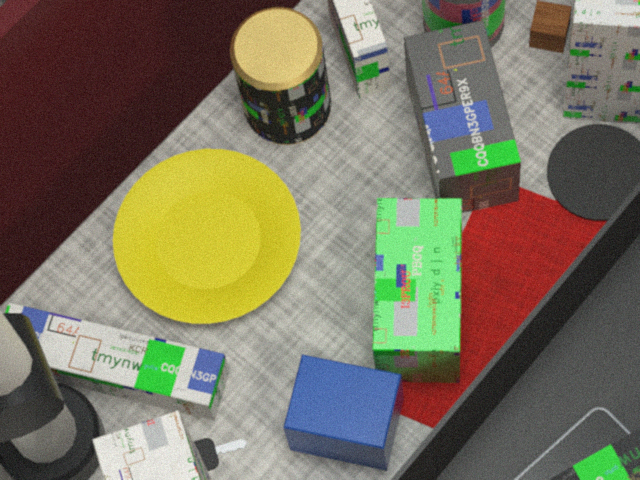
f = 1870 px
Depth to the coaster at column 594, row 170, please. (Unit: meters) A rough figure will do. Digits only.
1.5
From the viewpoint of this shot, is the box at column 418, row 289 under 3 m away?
yes
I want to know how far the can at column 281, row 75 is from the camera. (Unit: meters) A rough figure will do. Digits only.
1.5
